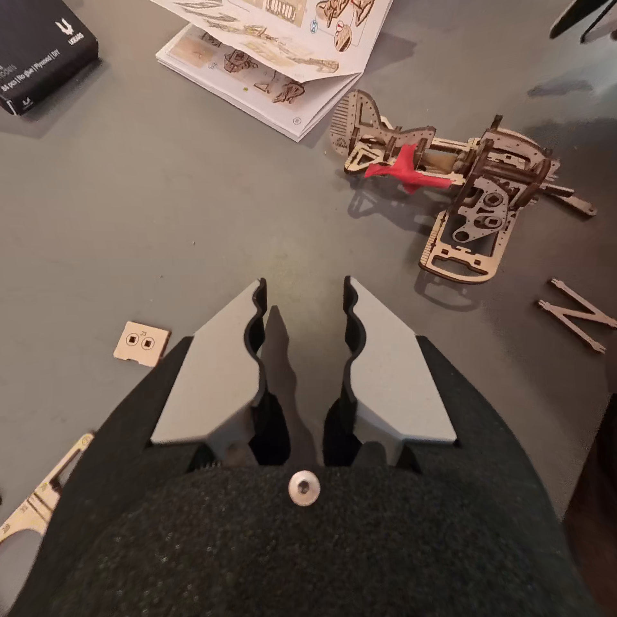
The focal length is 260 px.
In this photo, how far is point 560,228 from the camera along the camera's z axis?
176 millimetres

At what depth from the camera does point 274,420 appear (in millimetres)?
152

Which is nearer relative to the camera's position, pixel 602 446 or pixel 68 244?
pixel 602 446

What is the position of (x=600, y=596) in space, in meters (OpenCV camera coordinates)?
(0.143, 0.141, 0.127)

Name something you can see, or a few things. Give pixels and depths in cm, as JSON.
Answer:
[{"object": "half-built wooden plane model", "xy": [464, 187], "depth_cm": 14.3}, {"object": "black box", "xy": [43, 53], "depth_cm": 20.4}, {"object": "open instruction booklet", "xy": [267, 60], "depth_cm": 18.2}]

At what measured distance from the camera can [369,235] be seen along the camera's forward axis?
0.181 m

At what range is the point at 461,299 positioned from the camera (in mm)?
167

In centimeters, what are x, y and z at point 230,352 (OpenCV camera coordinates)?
(-2.6, 1.5, 8.7)

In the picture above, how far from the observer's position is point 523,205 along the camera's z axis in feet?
0.466

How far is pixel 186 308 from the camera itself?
6.80 inches

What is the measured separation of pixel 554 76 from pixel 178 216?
0.321 m

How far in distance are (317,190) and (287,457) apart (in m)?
0.180

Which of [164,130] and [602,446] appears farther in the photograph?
[164,130]

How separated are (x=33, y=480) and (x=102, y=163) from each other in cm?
22.3

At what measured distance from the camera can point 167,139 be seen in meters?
0.211

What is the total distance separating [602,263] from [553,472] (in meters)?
0.135

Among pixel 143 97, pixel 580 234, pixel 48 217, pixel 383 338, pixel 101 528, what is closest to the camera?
pixel 101 528

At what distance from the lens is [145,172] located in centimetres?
20.4
